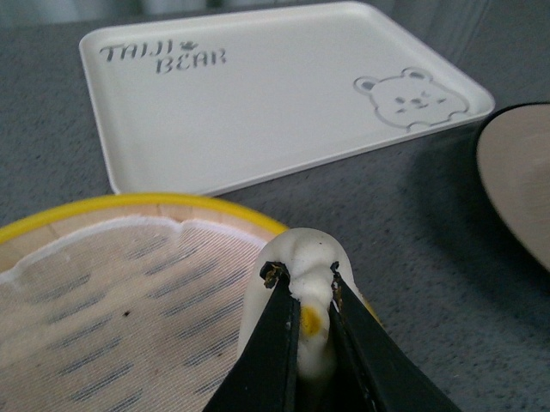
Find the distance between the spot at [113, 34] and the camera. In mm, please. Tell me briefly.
Approximately 385 mm.
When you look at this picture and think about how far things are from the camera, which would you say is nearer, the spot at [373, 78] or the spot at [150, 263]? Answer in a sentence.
I'd say the spot at [150, 263].
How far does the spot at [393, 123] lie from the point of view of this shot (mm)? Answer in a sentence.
The spot at [393, 123] sits about 330 mm away.
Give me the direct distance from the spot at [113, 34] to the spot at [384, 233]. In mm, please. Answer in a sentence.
I get 366 mm.
